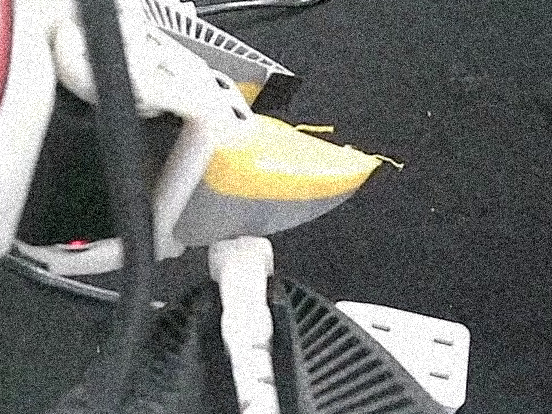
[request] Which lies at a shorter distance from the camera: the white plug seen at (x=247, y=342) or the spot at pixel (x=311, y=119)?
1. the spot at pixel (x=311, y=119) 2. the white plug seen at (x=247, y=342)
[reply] 2
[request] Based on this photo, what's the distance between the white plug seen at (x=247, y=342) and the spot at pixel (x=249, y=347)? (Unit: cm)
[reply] 0.1 centimetres
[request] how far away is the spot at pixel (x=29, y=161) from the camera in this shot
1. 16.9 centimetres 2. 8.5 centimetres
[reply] 2
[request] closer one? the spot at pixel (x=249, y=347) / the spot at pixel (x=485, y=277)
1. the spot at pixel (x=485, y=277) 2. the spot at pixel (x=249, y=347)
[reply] 2
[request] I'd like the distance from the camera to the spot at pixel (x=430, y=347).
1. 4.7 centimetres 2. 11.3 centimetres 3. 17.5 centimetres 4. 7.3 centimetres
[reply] 3
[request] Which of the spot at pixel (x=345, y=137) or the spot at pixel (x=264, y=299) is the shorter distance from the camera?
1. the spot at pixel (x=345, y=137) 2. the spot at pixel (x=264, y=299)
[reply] 2
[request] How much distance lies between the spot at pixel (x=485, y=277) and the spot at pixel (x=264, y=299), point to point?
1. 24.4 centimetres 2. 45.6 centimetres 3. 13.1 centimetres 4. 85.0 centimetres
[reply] 3
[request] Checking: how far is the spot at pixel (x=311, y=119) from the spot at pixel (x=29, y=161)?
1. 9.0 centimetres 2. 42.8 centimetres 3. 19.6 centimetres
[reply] 3
